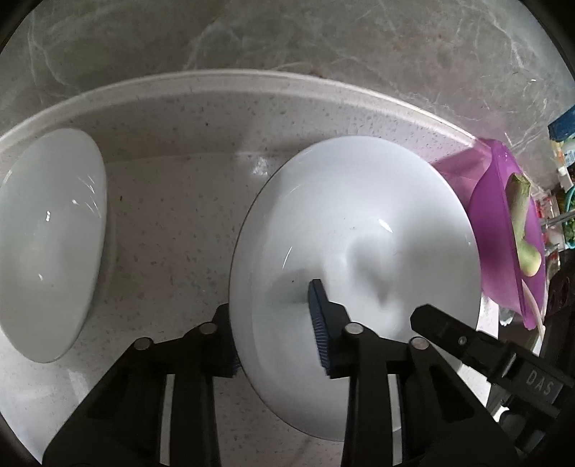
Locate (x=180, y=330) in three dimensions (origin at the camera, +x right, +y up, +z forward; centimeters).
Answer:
(-7.6, -7.3, 14.3)

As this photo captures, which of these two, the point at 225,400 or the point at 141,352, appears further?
the point at 225,400

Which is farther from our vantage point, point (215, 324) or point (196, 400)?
point (215, 324)

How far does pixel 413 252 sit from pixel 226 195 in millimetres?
160

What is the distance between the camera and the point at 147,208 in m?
0.16

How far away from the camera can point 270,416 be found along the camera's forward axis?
0.452ft

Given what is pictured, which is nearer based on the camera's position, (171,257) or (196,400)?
(196,400)

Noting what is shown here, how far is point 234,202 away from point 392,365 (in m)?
0.16

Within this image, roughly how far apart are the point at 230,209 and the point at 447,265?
0.612ft

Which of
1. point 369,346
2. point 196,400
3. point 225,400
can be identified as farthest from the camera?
point 225,400

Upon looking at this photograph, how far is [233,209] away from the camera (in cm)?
17.6

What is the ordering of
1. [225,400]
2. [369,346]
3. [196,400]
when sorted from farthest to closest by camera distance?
[225,400] > [369,346] > [196,400]

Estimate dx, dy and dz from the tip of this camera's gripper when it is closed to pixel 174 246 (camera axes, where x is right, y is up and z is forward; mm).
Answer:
(-83, 24, 27)

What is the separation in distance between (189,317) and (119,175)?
0.457ft

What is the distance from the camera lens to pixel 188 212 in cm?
16.7

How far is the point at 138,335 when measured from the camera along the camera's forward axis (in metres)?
0.13

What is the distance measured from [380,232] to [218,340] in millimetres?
136

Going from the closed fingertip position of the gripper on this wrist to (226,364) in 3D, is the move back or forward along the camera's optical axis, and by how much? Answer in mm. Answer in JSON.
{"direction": "back", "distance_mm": 65}

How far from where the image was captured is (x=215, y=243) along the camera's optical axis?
0.17 metres

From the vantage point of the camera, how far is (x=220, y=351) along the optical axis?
0.07 m

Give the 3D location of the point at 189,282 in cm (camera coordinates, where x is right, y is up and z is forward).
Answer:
(-6.9, -3.7, 15.4)

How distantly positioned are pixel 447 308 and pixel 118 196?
0.29 metres

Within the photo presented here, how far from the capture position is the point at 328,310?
0.310ft

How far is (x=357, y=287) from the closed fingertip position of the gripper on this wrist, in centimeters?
6.1

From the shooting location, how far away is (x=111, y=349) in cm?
12.2

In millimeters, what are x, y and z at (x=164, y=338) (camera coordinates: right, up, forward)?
(-89, -80, 138)

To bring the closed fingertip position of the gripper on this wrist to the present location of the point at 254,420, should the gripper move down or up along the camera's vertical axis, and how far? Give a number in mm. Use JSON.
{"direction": "down", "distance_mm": 121}
